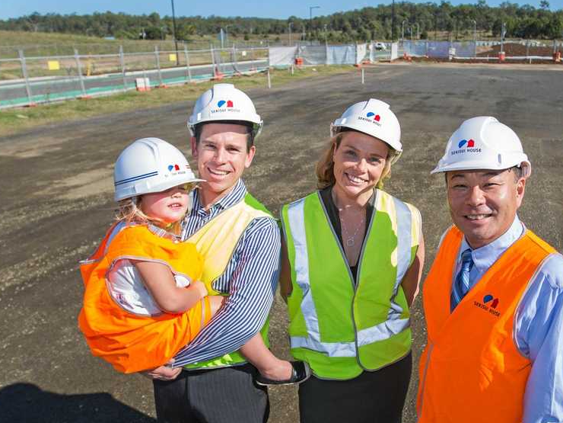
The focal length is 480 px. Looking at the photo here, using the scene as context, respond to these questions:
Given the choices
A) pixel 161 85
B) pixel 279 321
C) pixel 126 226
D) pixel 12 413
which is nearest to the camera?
pixel 126 226

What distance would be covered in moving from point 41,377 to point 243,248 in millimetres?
3013

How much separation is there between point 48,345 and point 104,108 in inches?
649

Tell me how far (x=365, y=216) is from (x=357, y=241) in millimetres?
132

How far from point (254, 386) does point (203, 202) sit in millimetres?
880

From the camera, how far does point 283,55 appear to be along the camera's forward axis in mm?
39366

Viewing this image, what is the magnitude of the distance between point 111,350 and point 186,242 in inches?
19.4

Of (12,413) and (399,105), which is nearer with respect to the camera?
(12,413)

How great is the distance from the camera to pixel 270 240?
2090 mm

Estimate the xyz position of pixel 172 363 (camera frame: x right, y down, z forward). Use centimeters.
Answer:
(-46, 65, 211)

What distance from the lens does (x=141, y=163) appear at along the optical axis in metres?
2.02

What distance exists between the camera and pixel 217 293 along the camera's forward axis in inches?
82.2

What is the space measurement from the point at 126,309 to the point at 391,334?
1198 millimetres

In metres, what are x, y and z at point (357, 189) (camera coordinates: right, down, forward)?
(0.35, -0.10, 2.17)

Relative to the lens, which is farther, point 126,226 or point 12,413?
point 12,413

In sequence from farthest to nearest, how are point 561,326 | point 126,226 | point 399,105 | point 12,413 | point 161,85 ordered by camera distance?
1. point 161,85
2. point 399,105
3. point 12,413
4. point 126,226
5. point 561,326

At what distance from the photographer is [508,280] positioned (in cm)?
162

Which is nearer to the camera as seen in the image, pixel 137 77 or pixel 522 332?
pixel 522 332

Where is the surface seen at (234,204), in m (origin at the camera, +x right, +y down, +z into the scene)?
(-0.20, -0.03, 2.16)

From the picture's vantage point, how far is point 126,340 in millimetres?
1905

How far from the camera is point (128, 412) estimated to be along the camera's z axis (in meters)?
3.68

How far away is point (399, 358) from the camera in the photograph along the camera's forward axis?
2341 mm

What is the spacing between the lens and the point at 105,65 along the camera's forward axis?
44.9 metres
